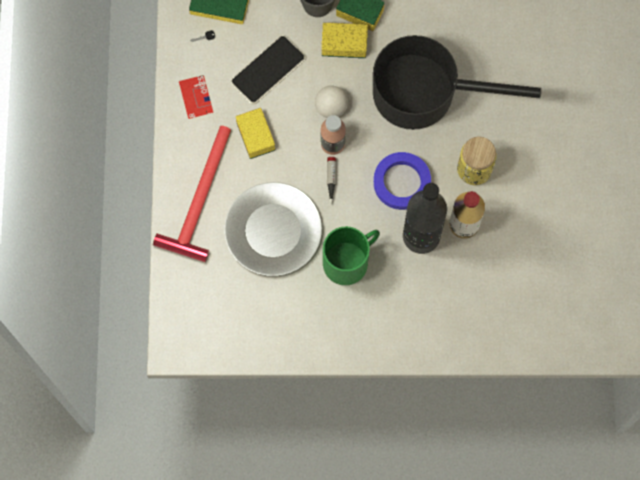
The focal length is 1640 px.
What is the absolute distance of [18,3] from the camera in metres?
2.849

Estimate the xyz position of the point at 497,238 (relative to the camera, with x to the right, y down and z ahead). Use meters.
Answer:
(0.354, -0.003, 3.268)

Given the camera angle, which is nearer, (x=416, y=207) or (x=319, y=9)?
(x=416, y=207)

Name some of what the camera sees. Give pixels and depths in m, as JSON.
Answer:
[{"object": "bottle", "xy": [333, 135], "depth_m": 3.222}, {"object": "hammer", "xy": [196, 205], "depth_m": 3.261}]

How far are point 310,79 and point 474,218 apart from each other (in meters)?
0.478

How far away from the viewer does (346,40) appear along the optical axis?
3341 mm

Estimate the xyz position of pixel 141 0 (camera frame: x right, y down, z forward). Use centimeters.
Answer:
(-44.6, -59.9, 409.9)

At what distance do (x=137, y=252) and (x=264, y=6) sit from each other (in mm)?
797

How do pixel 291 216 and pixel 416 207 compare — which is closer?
pixel 416 207

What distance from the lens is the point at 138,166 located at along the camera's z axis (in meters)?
3.980

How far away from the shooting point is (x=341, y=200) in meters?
3.290

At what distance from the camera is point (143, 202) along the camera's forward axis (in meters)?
3.955

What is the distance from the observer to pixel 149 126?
4008mm

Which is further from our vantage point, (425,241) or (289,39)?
(289,39)

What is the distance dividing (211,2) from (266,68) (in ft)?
0.592

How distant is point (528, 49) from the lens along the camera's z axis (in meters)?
3.378

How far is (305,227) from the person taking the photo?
128.61 inches

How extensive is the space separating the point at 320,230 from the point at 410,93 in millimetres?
348
